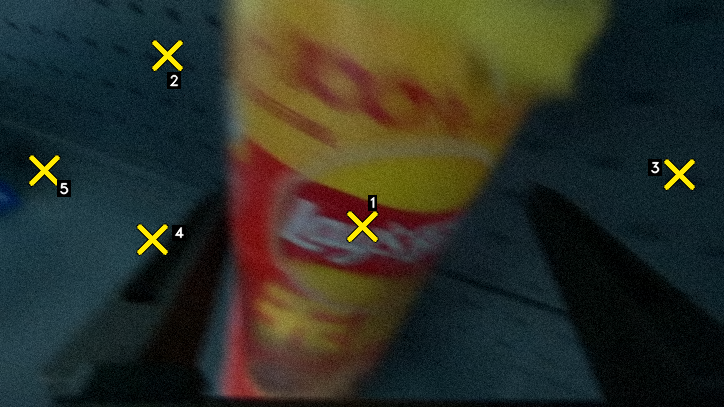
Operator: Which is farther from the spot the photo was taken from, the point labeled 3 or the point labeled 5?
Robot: the point labeled 5
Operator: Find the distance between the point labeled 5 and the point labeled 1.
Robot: 43.1 cm
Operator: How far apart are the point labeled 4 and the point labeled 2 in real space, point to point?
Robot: 16.0 cm
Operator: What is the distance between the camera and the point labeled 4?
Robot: 30.3 cm
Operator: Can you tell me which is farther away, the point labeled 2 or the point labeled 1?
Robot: the point labeled 2
